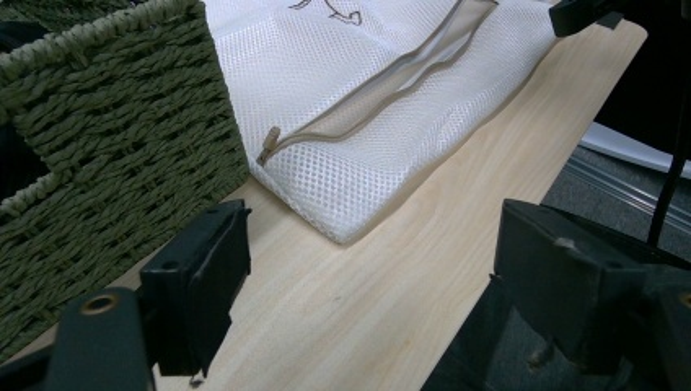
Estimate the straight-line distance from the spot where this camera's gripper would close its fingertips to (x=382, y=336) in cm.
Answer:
9.5

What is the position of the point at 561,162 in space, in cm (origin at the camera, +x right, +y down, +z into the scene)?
(16.4, -2.6, 26.7)

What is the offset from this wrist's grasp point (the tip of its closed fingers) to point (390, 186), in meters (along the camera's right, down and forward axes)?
(0.019, -0.013, 0.114)

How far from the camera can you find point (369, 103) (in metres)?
0.273

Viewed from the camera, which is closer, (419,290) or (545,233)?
(545,233)

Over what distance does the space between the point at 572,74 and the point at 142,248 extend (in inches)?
15.54

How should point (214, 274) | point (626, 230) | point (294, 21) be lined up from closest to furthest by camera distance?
point (214, 274) < point (294, 21) < point (626, 230)

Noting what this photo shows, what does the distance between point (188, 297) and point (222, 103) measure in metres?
0.146

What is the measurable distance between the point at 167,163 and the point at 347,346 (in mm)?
131

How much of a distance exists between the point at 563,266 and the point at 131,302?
0.270ft

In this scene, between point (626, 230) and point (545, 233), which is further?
point (626, 230)

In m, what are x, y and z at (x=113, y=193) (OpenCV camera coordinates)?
(-0.110, -0.001, 0.166)

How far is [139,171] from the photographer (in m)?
0.171

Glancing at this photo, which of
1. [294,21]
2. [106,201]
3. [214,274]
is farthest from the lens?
[294,21]

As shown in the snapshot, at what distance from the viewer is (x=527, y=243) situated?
0.082m

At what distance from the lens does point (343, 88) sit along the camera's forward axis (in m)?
0.283

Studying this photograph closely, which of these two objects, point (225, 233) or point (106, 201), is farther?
point (106, 201)

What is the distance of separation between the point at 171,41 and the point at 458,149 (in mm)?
202

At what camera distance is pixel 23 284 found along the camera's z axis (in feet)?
0.506

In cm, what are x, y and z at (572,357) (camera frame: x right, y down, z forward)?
(4.4, 3.1, 6.8)

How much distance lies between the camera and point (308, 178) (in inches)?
8.98

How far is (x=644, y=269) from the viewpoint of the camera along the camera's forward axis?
0.200 ft

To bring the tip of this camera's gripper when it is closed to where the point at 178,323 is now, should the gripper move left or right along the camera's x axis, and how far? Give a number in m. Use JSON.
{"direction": "left", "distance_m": 0.041}

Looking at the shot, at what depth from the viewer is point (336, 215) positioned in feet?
0.726

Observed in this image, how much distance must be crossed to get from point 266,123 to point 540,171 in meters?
0.206

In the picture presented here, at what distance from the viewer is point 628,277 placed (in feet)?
0.199

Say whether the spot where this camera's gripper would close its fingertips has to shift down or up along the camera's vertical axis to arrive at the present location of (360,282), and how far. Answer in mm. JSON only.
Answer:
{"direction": "down", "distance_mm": 42}
